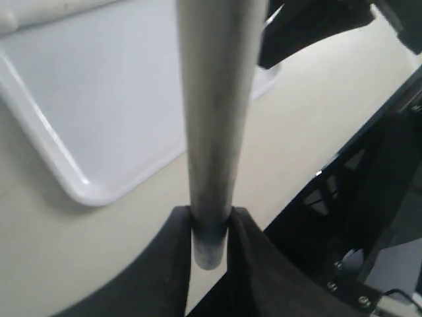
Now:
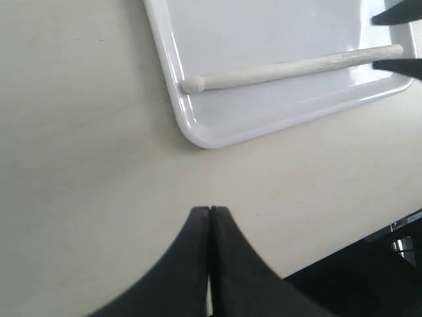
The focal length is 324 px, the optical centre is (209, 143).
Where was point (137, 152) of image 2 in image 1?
[31, 236]
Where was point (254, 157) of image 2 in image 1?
[155, 192]
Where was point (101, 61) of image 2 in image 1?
out of view
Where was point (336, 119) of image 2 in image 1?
hidden
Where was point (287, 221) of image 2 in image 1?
hidden
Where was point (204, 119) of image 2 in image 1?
[93, 177]
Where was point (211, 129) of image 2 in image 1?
[104, 183]
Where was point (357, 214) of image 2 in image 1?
[261, 205]
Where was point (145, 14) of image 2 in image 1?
out of view
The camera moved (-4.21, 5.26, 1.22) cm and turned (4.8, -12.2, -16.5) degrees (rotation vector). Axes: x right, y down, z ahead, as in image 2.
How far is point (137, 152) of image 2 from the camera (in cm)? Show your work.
Match in image 1: (31, 236)
Lens distortion: small
With the camera's turn undone = (31, 236) rotated by (-4.8, 12.2, 16.5) degrees = (89, 214)
Shift in y = 214 − 152 = 62 px
Pixels from centre = 214 − 143 = 71 px
Depth = (focal length × move down − pixels from centre × move ahead) / shift = (324 × 5.26 − 71 × 1.22) / 62 = (1704.24 − 86.62) / 62 = 1617.62 / 62 = 26.1 cm
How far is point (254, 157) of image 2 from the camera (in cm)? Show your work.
Match in image 1: (155, 192)
Lens distortion: small
With the camera's turn undone = (155, 192) rotated by (-4.8, 12.2, 16.5) degrees = (208, 211)
Shift in y = 211 − 157 = 54 px
Pixels from centre = 211 − 143 = 68 px
Depth = (focal length × move down − pixels from centre × move ahead) / shift = (324 × 5.26 − 68 × 1.22) / 54 = (1704.24 − 82.96) / 54 = 1621.28 / 54 = 30.0 cm
